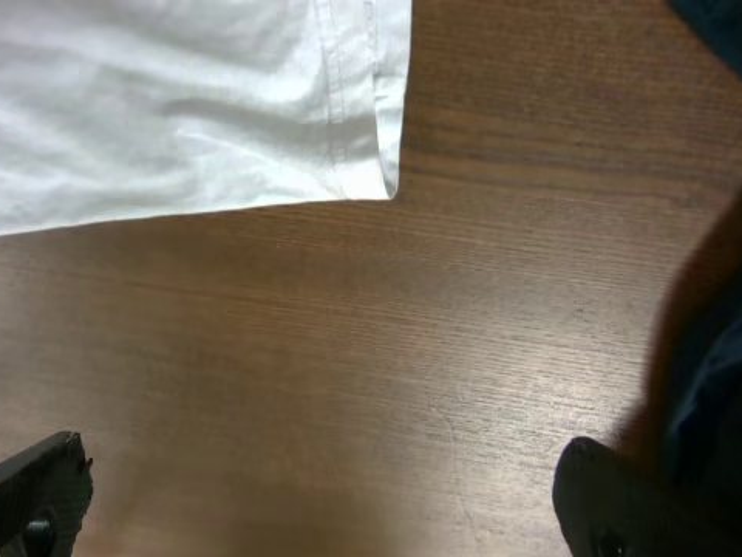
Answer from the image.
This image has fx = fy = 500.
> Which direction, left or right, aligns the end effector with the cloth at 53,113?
left
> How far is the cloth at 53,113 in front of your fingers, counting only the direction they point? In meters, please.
0.170
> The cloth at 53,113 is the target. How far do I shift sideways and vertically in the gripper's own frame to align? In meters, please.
left 0.126, then up 0.044
